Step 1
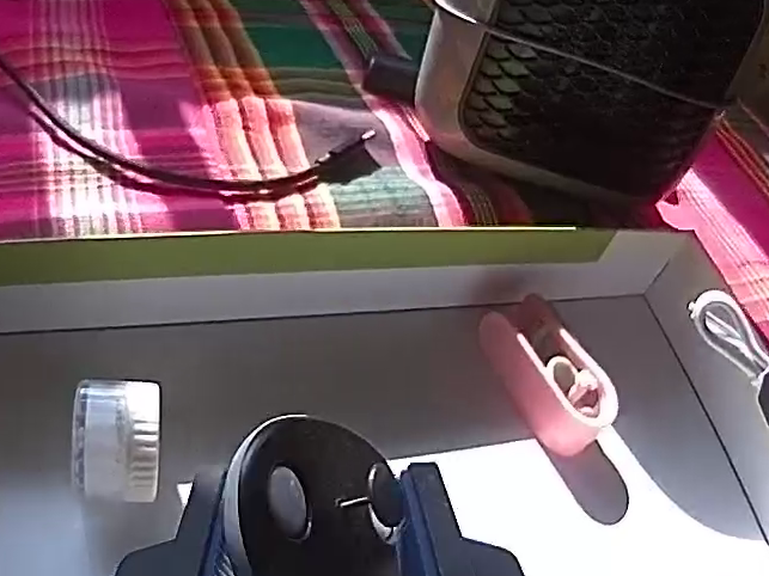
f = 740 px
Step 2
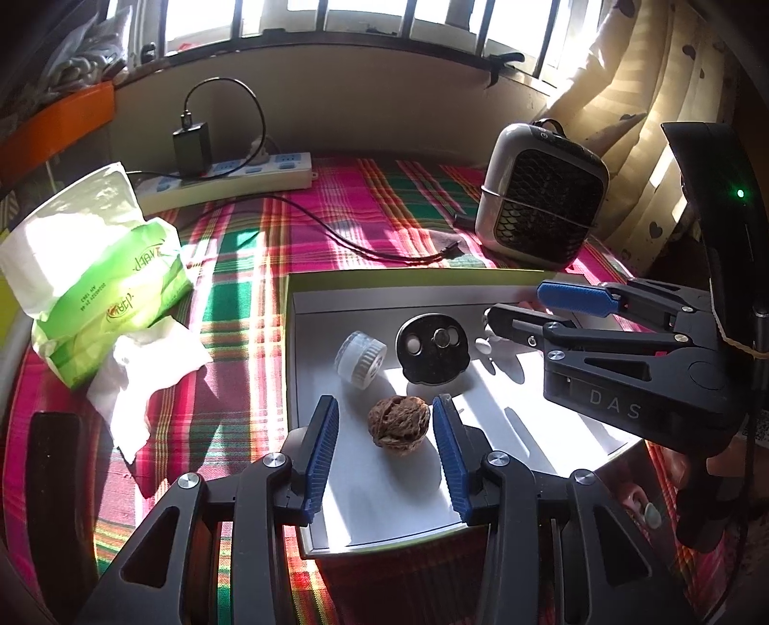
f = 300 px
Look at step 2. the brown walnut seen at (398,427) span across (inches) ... 1.1
